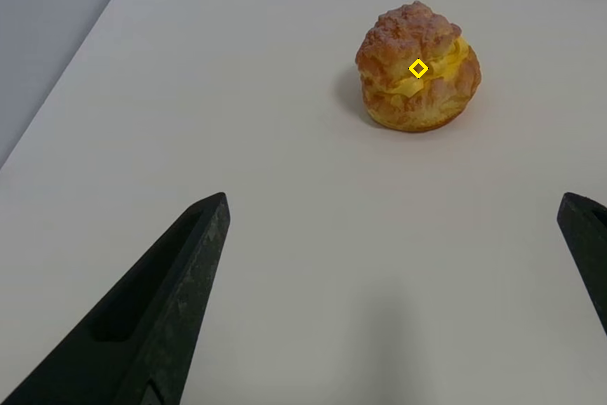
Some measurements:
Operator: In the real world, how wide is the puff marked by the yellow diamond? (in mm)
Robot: 75mm
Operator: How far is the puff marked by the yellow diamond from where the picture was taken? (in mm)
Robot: It's 262mm away.
